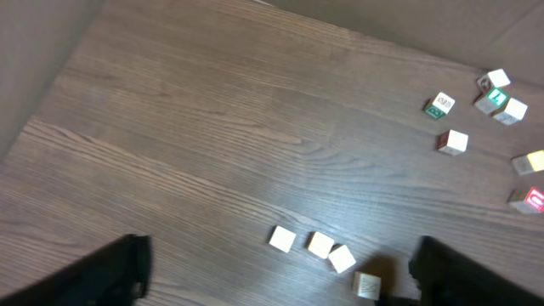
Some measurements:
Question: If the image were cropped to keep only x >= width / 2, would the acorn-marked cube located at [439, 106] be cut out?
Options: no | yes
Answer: no

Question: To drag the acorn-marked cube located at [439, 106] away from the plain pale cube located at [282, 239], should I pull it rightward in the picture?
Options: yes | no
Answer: yes

